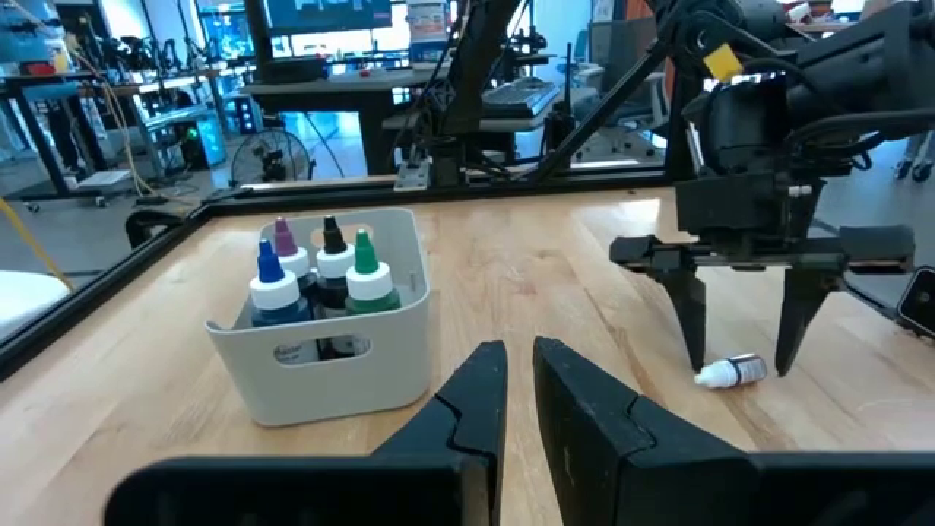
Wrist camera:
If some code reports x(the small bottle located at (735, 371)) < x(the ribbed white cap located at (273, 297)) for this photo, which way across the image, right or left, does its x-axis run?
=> left
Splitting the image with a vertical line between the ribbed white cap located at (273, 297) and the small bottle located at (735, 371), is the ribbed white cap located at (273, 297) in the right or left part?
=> left
